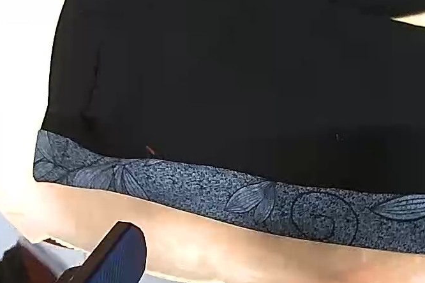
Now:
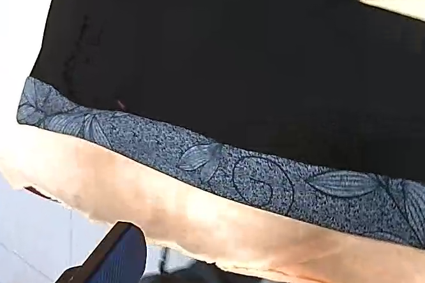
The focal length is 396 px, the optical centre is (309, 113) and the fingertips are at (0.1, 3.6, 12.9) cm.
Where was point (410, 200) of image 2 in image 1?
out of view
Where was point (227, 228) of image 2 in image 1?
[287, 263]
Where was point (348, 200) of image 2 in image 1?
[413, 222]
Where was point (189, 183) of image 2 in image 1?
[241, 225]
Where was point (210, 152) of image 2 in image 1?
[262, 192]
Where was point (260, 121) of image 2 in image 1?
[291, 148]
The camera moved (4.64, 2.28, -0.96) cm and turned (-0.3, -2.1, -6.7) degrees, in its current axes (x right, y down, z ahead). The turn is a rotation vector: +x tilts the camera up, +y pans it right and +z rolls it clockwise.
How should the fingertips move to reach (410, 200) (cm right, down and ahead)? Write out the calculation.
Match in image 1: out of view, so can't triangulate
Depth by eye ≈ 26.7 cm
Right of the camera ≈ 7.1 cm
Down from the camera ≈ 6.1 cm
From the fingertips = (right, down, depth) − fingertips = (7.1, 6.1, 26.7) − (0.1, 3.6, 12.9) = (7.0, 2.5, 13.8) cm
Is that point where the fingertips would close? no
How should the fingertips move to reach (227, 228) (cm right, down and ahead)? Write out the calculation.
Match in image 1: (287, 263)
Lens distortion: small
Corrected for the turn = (287, 263) rotated by (0.3, 2.1, 6.7) degrees = (284, 258)
Disparity in x = 284 − 227 = 57 px
Pixels from centre = 284 − 309 = -25 px
Depth = (focal length × move right − pixels from centre × move ahead) / disparity = (396 × 4.64 − (-25) × (-0.96)) / 57 = (1837.44 − 24) / 57 = 1813.44 / 57 = 31.8 cm
Right of the camera ≈ -6.9 cm
Down from the camera ≈ 9.7 cm
From the fingertips = (right, down, depth) − fingertips = (-6.9, 9.7, 31.8) − (0.1, 3.6, 12.9) = (-7.0, 6.1, 18.9) cm
Is that point where the fingertips would close? no
